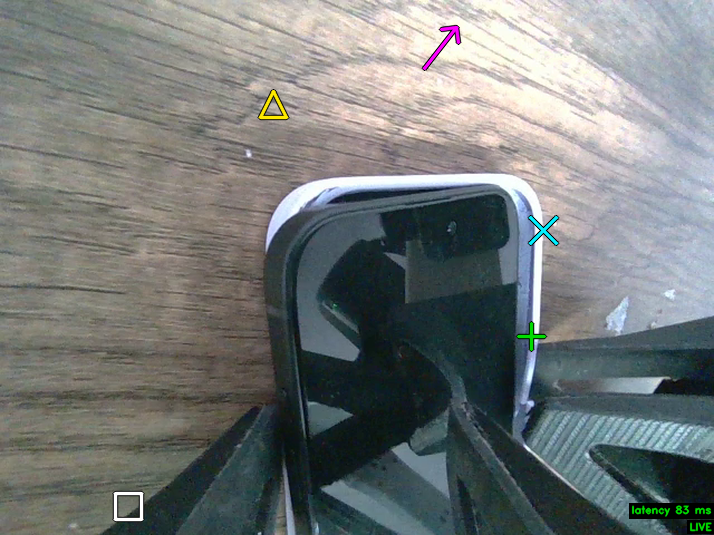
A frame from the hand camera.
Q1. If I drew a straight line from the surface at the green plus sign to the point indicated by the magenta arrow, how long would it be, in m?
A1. Roughly 0.087 m

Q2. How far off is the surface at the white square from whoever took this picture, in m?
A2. Roughly 0.085 m

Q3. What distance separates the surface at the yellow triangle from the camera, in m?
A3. Roughly 0.088 m

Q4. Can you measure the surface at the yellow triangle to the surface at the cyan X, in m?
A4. Roughly 0.094 m

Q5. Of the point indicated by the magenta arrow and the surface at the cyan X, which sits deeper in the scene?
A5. The surface at the cyan X

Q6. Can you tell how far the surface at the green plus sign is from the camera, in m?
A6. Roughly 0.129 m

